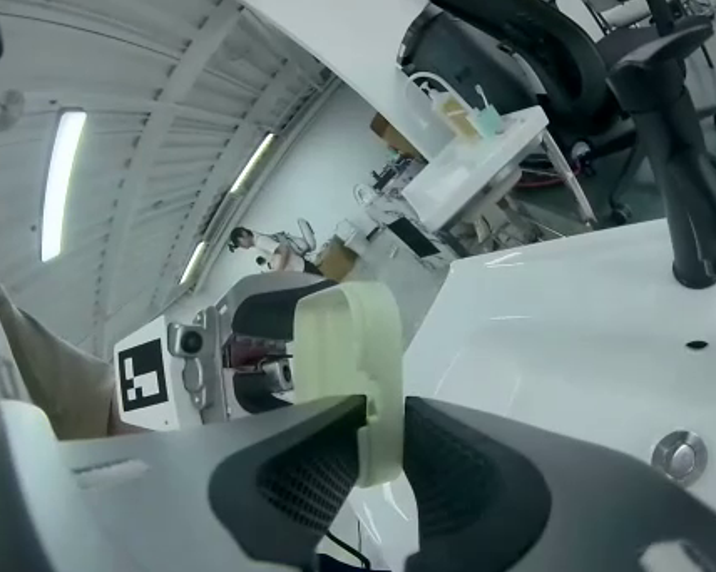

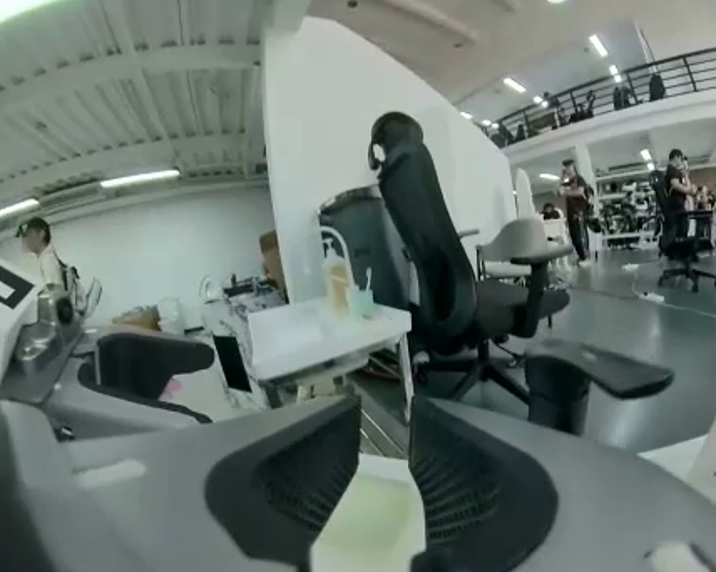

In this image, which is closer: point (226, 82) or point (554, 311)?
Point (554, 311)
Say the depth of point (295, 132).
4.8 feet
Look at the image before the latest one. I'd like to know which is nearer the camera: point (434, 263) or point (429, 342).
Point (429, 342)
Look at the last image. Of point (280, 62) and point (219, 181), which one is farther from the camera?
Point (219, 181)
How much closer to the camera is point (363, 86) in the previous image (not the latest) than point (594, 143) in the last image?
7.2 feet
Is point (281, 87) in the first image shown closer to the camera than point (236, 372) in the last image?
No
